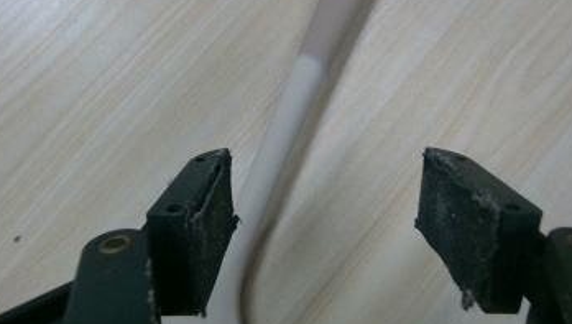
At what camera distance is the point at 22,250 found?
0.165 metres

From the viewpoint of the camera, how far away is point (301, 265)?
147 mm

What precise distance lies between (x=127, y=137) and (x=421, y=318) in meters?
0.151

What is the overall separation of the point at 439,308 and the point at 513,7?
0.143m

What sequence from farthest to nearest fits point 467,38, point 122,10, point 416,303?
point 122,10, point 467,38, point 416,303

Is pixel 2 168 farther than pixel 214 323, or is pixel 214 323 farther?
pixel 2 168

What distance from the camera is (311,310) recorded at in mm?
142

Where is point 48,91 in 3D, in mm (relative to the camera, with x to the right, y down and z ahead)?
(-123, -37, 187)

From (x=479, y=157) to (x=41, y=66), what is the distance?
0.222 m

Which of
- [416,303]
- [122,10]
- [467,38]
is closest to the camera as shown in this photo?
[416,303]

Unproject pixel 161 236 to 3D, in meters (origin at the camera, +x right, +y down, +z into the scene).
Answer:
(-0.024, 0.014, 0.070)

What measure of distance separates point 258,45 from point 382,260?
0.116 metres

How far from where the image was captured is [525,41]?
6.24 inches

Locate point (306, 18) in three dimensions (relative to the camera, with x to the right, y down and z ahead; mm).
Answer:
(10, -73, 178)

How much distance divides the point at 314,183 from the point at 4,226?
14.5 cm

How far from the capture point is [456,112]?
154 mm

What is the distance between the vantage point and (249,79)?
6.81 inches

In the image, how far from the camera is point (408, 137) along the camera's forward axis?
15.4cm

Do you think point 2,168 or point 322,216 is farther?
point 2,168

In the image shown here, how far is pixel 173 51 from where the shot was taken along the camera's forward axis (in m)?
0.183

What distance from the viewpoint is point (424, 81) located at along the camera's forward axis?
160 millimetres

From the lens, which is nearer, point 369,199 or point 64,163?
point 369,199

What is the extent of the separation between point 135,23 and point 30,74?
6.1cm
